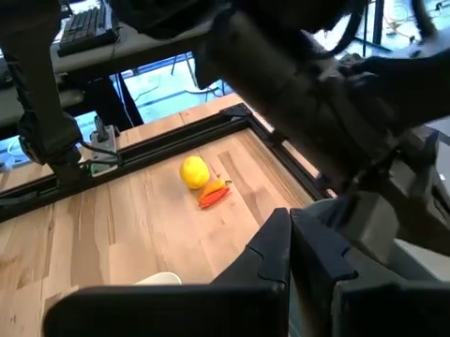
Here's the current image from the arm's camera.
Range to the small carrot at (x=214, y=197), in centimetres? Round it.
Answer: Its depth is about 51 centimetres.
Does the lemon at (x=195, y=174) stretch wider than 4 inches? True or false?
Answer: False.
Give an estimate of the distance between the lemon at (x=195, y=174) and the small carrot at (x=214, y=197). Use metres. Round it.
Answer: The distance is about 0.05 metres.
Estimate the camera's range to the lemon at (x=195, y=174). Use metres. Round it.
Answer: Close to 0.52 metres.
